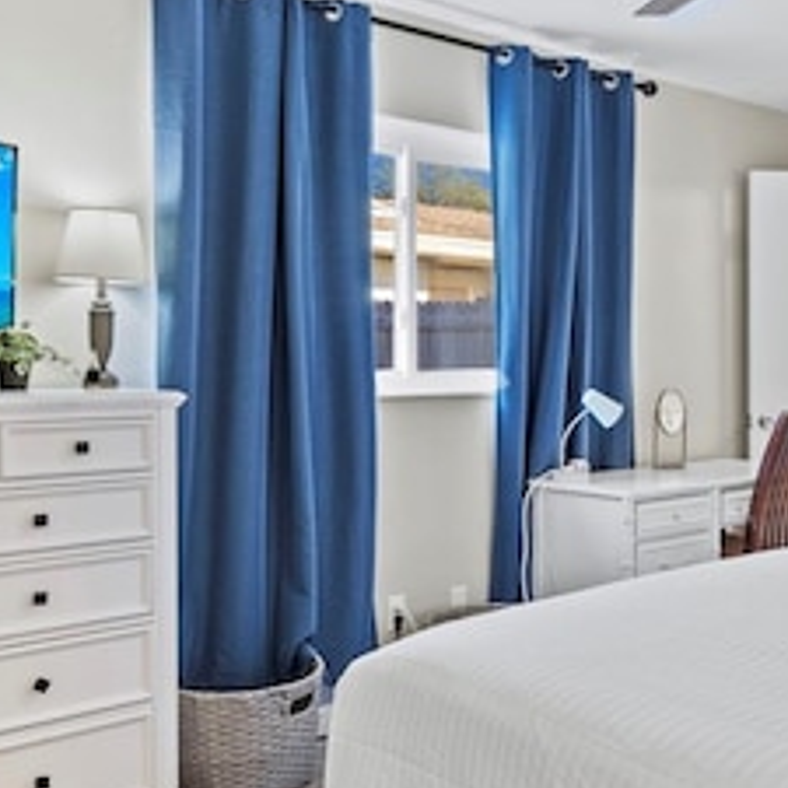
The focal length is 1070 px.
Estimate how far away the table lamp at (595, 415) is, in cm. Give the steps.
Endpoints: (607, 393), (569, 472)
Actual span ≈ 32.8 cm
Apparent span = √((607 − 569)² + (472 − 393)²) = 88 px
Distance from the camera = focal length × actual span / apparent span = 1070 × 32.8 / 88 = 398.8 cm
